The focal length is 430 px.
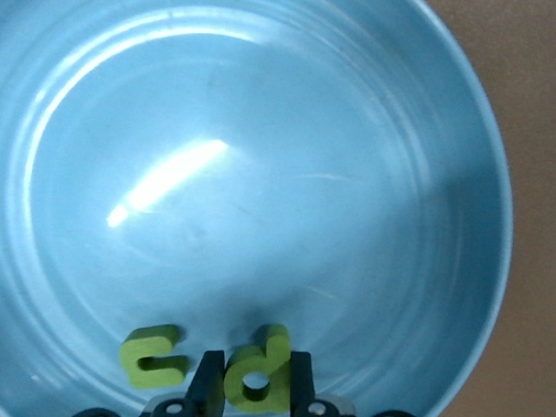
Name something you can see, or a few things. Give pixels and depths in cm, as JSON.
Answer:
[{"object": "yellow-green d-or-p letter", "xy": [260, 366], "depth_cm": 14.4}, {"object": "yellow-green u-like letter", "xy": [153, 357], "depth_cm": 16.9}]

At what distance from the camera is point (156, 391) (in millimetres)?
172

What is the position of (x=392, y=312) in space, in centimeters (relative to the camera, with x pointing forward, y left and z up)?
(15.3, -4.2, -3.8)

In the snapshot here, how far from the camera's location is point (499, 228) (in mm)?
125

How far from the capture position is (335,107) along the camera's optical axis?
14.3 cm

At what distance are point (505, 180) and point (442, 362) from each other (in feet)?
0.209

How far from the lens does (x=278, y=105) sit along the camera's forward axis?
0.145m

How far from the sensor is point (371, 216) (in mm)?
149

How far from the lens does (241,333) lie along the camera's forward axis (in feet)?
0.539

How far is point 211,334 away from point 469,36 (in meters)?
0.139

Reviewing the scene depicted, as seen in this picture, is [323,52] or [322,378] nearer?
[323,52]

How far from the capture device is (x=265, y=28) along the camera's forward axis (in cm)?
13.8

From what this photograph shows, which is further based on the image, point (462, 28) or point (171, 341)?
point (171, 341)

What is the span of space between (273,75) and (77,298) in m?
0.114

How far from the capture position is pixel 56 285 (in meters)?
0.167

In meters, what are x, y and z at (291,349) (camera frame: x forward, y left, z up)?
(0.163, -0.005, -0.055)

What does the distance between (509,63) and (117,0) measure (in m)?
0.127
